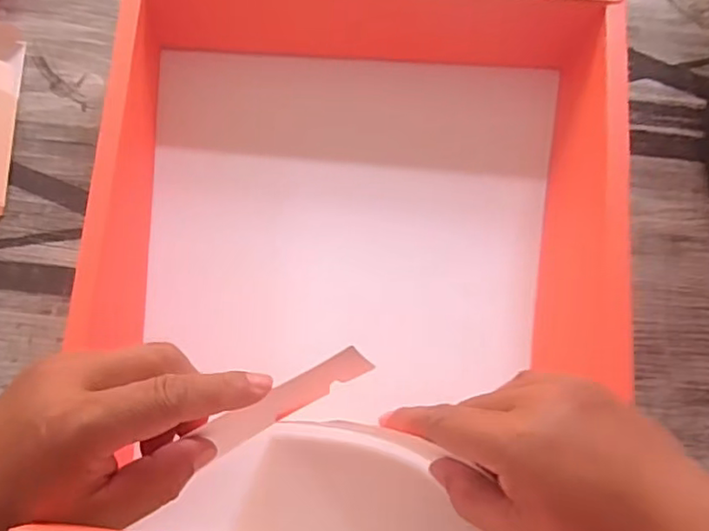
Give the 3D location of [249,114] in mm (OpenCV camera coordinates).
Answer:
(-78, -109, 447)

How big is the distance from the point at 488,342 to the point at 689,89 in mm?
251

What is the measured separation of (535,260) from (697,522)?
0.633 feet

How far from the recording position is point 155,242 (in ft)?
1.268

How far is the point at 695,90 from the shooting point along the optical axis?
49.1 cm

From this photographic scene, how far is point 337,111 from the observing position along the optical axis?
46.3cm

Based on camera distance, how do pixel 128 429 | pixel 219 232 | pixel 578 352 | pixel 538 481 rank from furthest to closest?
pixel 219 232 → pixel 578 352 → pixel 538 481 → pixel 128 429

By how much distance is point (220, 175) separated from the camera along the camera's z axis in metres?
0.429

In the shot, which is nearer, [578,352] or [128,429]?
[128,429]

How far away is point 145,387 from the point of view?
0.781 feet

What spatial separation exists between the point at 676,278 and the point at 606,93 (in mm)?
134

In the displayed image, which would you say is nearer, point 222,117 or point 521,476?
point 521,476

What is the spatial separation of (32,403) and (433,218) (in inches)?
11.71

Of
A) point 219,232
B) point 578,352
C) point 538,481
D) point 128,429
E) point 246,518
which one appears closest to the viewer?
point 128,429

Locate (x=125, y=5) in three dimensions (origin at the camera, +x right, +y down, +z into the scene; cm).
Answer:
(-14.5, -16.2, 38.0)

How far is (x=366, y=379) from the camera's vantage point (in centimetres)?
39.5

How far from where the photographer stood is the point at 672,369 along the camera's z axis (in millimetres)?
412

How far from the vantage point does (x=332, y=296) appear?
0.418 metres

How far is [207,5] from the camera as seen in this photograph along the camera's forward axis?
418mm

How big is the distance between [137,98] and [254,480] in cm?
24.5

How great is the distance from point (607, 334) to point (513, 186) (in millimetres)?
128

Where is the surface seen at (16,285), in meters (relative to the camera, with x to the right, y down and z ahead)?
(-0.215, 0.012, 0.361)

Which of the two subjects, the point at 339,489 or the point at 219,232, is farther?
the point at 219,232
